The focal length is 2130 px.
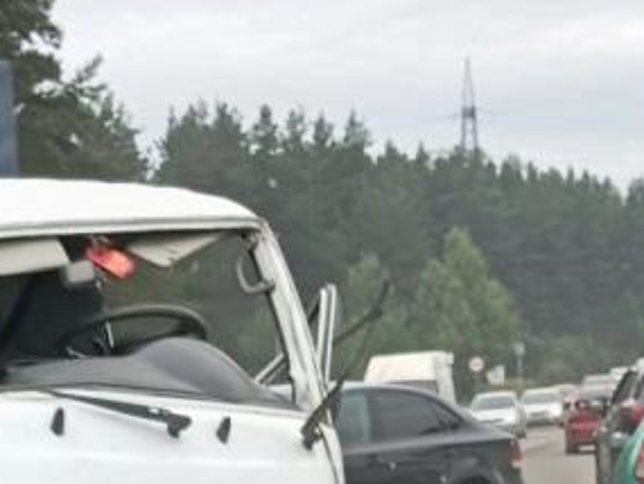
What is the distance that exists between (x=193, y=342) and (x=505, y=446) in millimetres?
12784

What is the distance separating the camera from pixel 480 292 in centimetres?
7389

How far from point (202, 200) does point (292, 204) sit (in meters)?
31.0

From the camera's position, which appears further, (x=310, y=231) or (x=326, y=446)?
(x=310, y=231)

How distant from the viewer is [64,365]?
6432mm

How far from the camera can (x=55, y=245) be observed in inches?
264

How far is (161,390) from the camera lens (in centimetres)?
634

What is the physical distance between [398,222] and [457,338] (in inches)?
431

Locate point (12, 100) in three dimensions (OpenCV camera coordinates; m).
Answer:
(-1.30, -0.59, 8.90)

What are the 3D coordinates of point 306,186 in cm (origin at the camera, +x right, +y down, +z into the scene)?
(-30, -105, 4050)

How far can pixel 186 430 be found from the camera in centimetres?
613

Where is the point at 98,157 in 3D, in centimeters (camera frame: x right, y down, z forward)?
(-259, -99, 2466)

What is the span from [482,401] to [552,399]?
675 inches

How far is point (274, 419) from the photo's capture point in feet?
21.4

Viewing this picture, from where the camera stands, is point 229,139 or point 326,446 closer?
point 326,446

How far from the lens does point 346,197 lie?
43291 mm

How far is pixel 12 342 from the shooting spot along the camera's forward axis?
6990mm

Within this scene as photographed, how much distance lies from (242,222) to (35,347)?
86 centimetres

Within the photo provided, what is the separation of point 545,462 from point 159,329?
3705 centimetres

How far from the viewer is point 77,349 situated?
23.2ft

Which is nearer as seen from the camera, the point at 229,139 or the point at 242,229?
the point at 242,229
